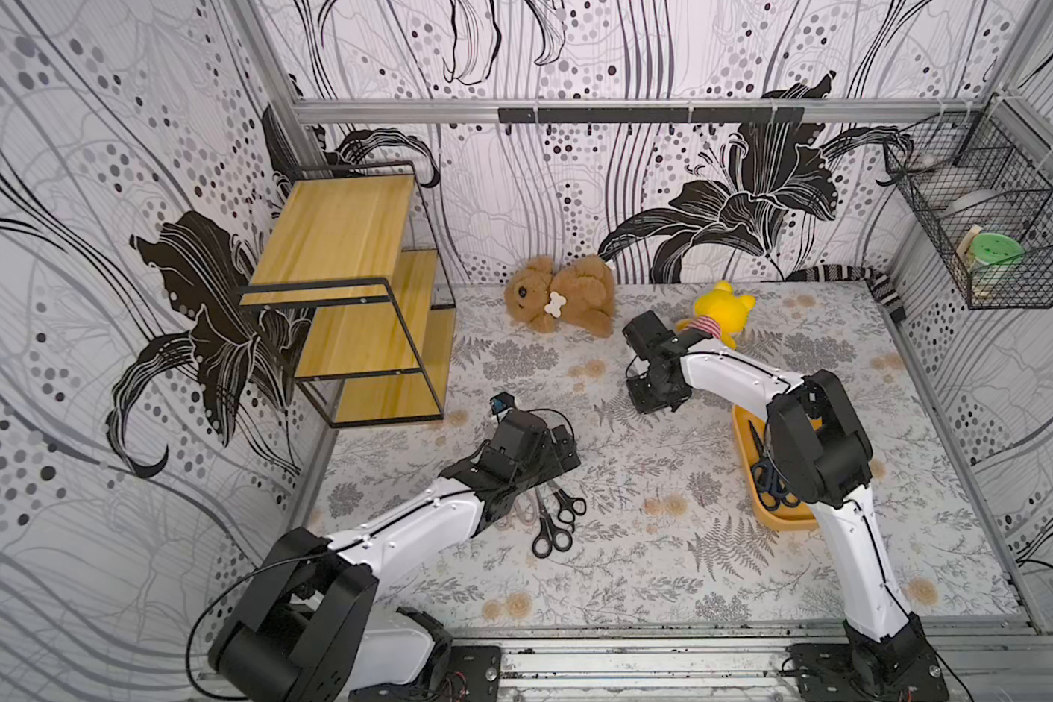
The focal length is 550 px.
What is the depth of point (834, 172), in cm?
106.4
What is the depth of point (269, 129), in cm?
90.5
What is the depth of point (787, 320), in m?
1.173
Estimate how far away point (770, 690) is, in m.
0.741
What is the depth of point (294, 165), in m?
0.979
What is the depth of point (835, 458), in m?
0.604
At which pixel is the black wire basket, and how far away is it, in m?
(1015, 227), 0.828 m
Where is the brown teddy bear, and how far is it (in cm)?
(581, 298), 108.0 cm
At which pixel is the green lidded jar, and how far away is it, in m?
(989, 248), 0.812 m
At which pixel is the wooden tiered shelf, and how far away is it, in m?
(359, 250), 0.808 m
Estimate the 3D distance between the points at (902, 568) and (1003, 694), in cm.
18.0
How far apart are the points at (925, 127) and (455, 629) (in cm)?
113.2
